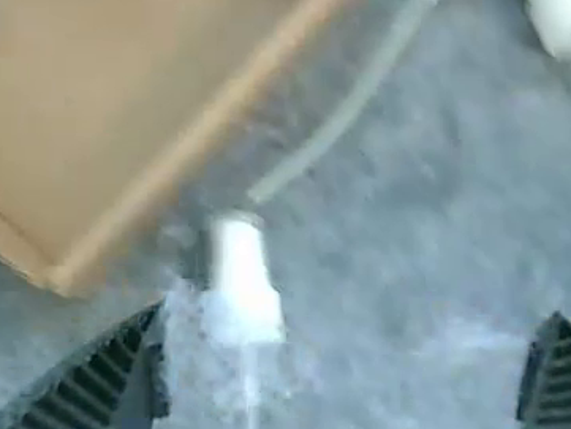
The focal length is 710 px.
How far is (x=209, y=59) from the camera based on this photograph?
0.25 meters

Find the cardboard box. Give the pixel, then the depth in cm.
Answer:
[228, 95], 20.0 cm

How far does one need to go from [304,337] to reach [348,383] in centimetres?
2.0

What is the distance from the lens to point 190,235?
237mm

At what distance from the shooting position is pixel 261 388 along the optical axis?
0.756ft

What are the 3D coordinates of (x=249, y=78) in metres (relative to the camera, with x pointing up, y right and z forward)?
(0.038, -0.010, 0.201)

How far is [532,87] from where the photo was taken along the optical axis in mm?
251

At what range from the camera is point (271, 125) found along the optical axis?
244mm

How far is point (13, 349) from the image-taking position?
227 millimetres

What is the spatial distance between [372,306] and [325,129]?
0.06 m

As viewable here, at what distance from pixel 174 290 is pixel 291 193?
51 millimetres

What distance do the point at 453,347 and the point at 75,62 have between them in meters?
0.16

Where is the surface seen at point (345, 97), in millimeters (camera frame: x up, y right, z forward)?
(40, 20, 248)

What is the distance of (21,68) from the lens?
0.24m

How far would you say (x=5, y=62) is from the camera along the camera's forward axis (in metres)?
0.24
